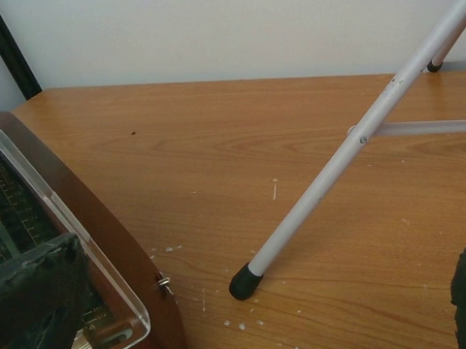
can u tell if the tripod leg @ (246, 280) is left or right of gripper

left

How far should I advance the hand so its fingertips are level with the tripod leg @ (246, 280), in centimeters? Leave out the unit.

13.1

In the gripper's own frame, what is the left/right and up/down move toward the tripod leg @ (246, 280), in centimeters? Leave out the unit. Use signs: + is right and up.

(-1.9, -16.5)

